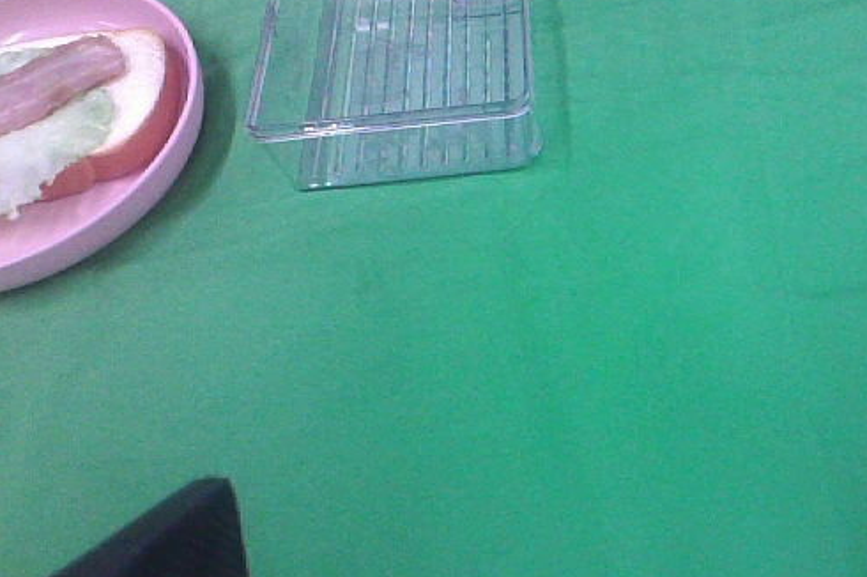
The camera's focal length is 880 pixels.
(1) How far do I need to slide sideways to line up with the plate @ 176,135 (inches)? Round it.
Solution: left: 7 in
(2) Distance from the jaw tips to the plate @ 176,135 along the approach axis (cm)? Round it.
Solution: 33 cm
